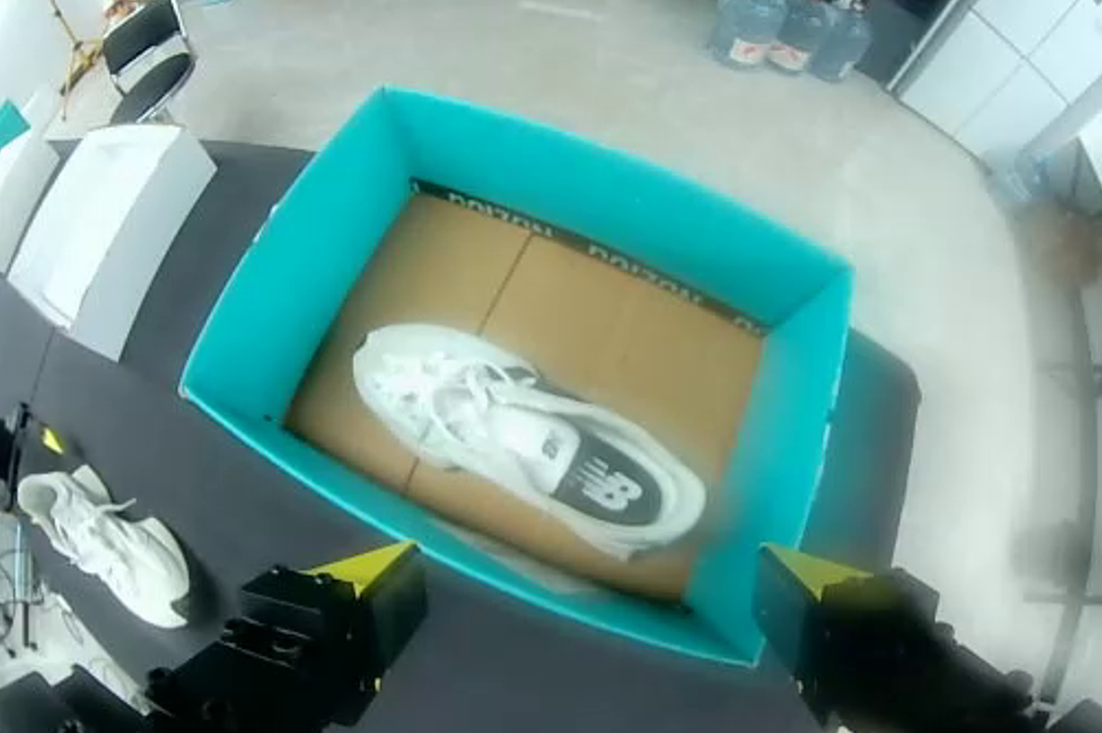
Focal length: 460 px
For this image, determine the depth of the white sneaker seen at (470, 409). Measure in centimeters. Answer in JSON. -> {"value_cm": 30.7}
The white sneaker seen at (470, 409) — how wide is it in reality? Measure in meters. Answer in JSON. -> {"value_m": 0.074}
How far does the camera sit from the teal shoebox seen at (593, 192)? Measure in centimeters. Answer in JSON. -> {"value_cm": 34.9}
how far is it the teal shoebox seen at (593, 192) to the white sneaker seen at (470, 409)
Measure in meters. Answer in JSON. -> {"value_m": 0.194}
